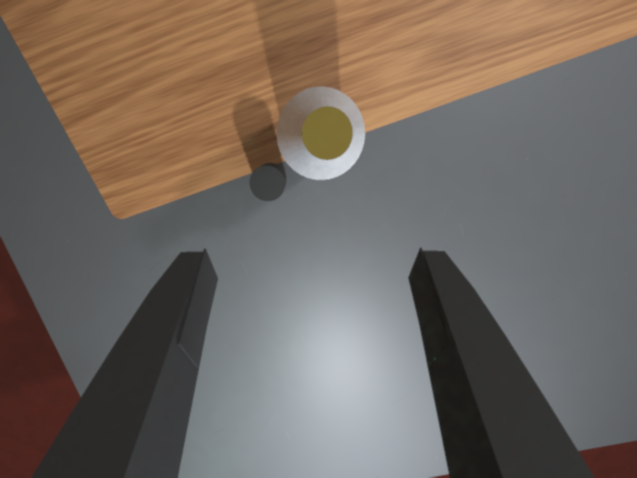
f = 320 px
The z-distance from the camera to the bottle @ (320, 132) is 186 mm.
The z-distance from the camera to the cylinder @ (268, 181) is 339 mm.
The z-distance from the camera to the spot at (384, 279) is 430 mm.
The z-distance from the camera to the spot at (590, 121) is 383 mm.
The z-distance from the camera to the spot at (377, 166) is 385 mm.
